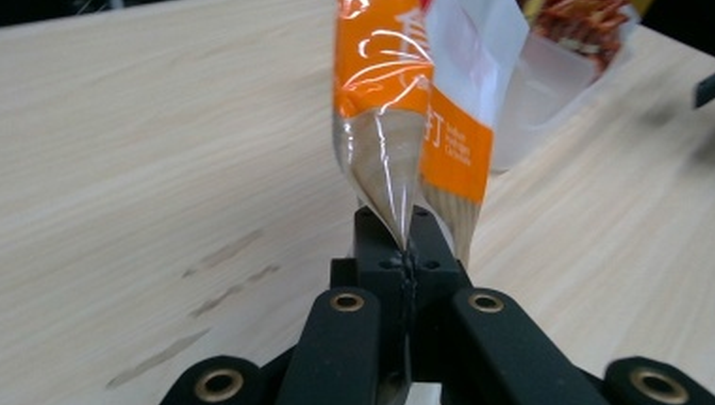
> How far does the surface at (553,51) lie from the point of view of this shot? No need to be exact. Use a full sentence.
From the lens, the surface at (553,51) is about 34 cm away.
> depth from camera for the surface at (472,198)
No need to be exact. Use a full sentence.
The surface at (472,198) lies at roughly 17 cm from the camera.
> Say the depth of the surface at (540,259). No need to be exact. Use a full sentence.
Relative to the camera, the surface at (540,259) sits at a depth of 26 cm.
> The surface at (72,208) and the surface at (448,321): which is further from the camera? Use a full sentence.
In this photo, of the surface at (72,208) and the surface at (448,321), the more distant one is the surface at (72,208).
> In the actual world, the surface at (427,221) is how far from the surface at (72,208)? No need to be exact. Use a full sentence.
The 3D distance between the surface at (427,221) and the surface at (72,208) comes to 23 cm.
